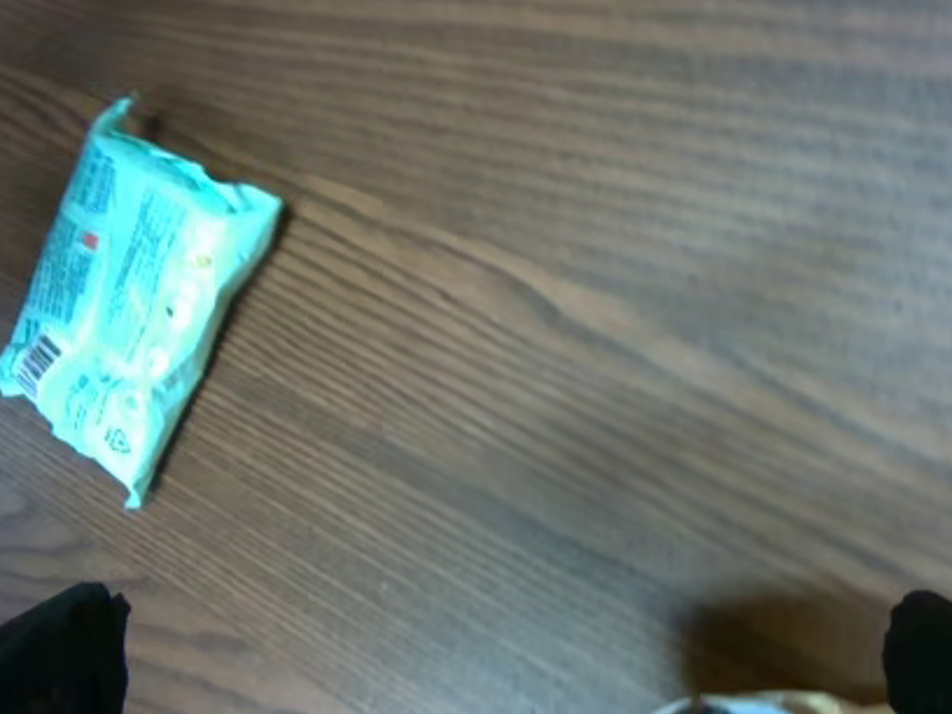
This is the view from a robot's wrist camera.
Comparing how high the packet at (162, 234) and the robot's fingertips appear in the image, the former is higher.
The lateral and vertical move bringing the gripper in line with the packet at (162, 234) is 12.0 centimetres left and 0.3 centimetres up.
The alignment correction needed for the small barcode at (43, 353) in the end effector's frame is 17.8 centimetres left and 4.5 centimetres down.
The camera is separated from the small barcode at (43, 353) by 27.6 centimetres.
